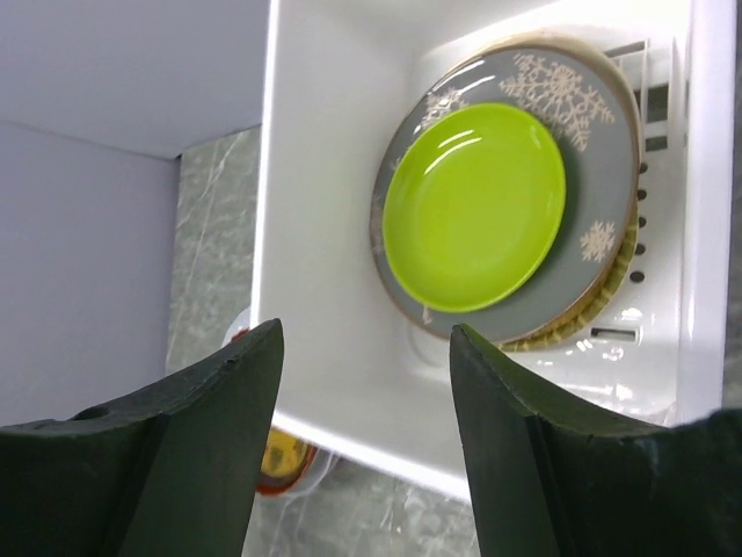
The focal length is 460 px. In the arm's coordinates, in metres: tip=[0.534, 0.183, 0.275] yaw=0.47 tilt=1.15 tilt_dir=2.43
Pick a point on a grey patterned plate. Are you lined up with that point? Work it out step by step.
Grey patterned plate: at (580, 93)
Where the gripper would land if it went straight down: (574, 335)
Offset right in the image ~ 0.021 m
Offset up in the image ~ 0.150 m
Image right, in the arm's axes = (cos(yaw), sin(yaw)) = (cos(0.47), sin(0.47)) = (0.892, 0.453)
Image up, in the arm's axes = (-sin(yaw), cos(yaw)) = (-0.453, 0.892)
Move = offset right * image right + offset up * image up = 0.021 * (0.892, 0.453) + 0.150 * (-0.453, 0.892) = (-0.049, 0.143) m
Goal = tip + move = (0.534, 0.183) + (-0.049, 0.143) = (0.485, 0.326) m
Distance to move = sqrt((-0.049)**2 + 0.143**2) = 0.151 m
Lined up (within 0.02 m)? 0.151 >= 0.02, so no
